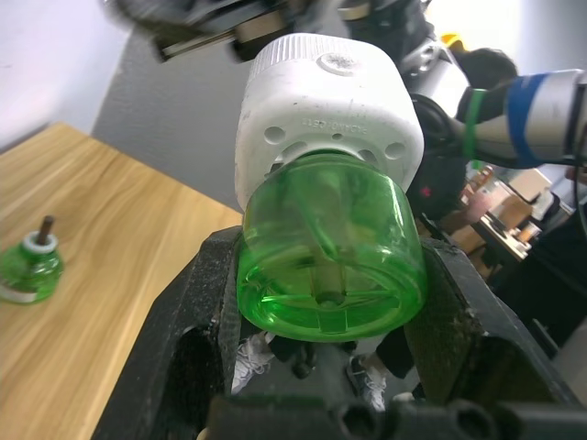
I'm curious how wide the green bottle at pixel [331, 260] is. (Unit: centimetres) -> 4.0
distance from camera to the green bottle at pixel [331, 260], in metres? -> 0.070
